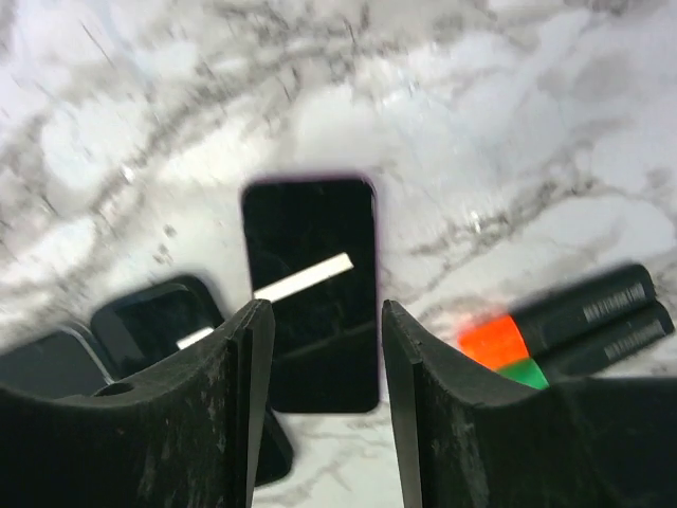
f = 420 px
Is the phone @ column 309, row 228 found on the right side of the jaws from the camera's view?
no

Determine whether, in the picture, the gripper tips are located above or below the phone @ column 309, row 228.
below

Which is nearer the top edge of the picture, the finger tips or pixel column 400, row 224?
pixel column 400, row 224

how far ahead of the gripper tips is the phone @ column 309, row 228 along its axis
2.9 inches

